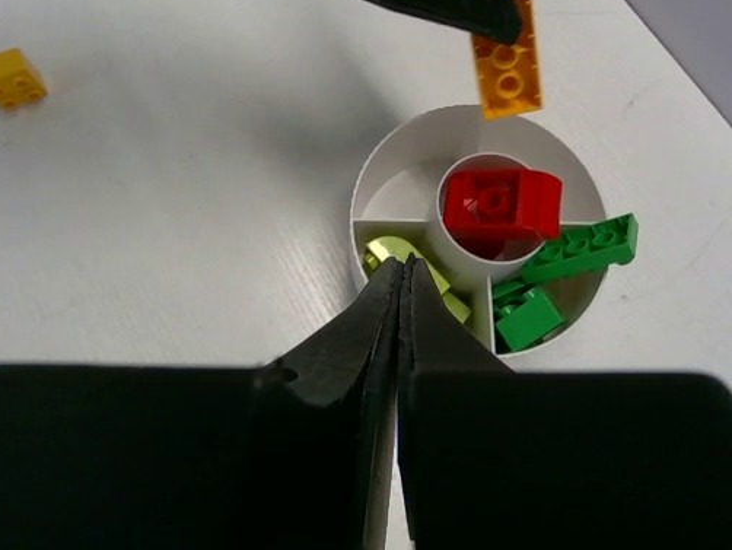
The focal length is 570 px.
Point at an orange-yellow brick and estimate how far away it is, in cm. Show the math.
Location: (508, 69)
Edge pixels: (475, 51), (536, 45)
Apparent size = √((536 − 475)² + (51 − 45)²) = 61 px
True size ≈ 3.0 cm
Distance = focal length × true size / apparent size = 570 × 3.0 / 61 = 28.0 cm
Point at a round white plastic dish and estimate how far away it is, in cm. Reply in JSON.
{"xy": [401, 181], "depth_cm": 40.3}
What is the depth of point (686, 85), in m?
0.493
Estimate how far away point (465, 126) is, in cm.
35.5
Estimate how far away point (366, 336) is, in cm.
9.2
